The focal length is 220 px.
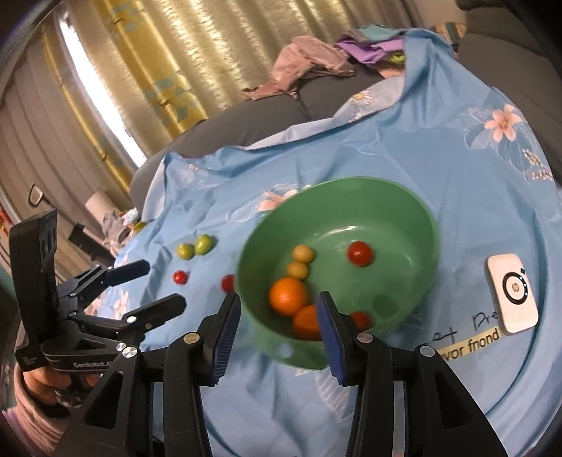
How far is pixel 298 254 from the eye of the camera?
28.2 cm

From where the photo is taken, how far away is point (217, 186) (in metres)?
0.658

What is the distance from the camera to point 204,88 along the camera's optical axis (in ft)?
2.790

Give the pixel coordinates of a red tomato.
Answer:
(361,320)

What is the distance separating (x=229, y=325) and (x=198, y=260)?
358 millimetres

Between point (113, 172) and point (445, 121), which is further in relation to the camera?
point (113, 172)

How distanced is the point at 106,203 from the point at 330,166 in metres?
1.327

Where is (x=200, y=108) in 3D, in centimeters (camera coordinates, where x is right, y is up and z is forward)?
(-42.9, 71.0, 94.8)

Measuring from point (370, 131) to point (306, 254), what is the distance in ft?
1.205

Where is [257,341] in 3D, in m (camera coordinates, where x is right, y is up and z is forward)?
(-0.018, -0.081, 0.162)

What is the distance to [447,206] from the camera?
0.807ft

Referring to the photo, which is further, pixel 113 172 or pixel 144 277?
pixel 113 172

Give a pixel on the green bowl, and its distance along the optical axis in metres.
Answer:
(414, 225), 0.196 metres

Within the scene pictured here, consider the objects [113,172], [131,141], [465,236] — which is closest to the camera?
[465,236]

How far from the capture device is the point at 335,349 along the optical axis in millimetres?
76

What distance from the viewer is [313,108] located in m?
0.560

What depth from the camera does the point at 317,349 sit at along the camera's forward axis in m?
0.133

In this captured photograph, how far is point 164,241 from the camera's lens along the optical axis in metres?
0.534

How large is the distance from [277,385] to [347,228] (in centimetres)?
21.2
